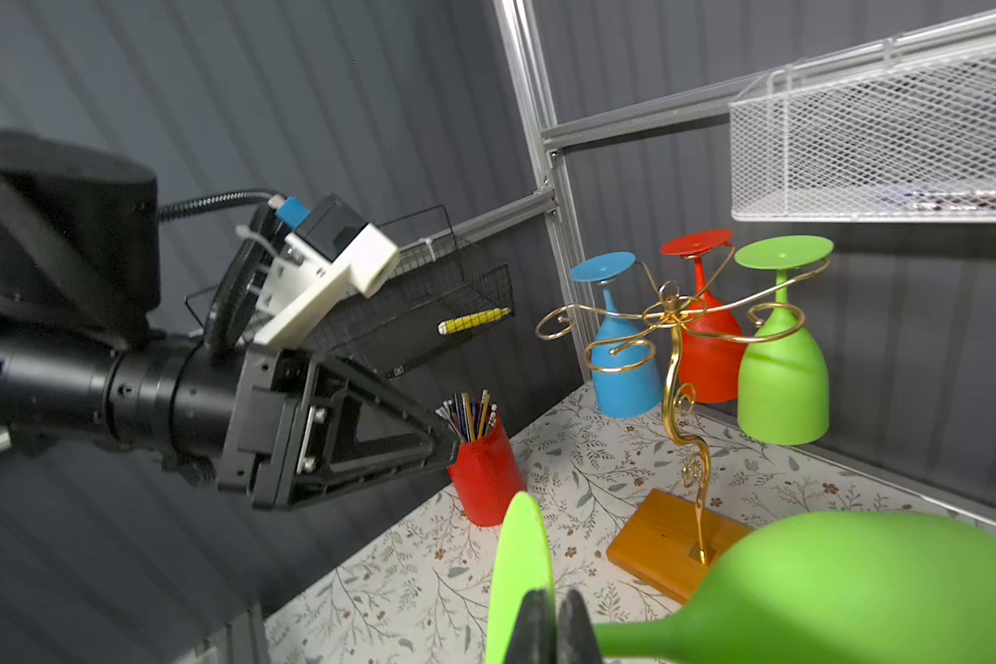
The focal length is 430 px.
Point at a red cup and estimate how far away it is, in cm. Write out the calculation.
Position in the image: (485, 475)
Edge pixels: (456, 489), (516, 464)
Apparent span = √((516 − 456)² + (489 − 464)²) = 65 px
Actual span ≈ 9.5 cm
Depth = focal length × actual span / apparent span = 430 × 9.5 / 65 = 62.8 cm
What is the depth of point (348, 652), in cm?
56.0
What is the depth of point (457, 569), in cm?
62.7
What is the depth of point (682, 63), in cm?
55.8
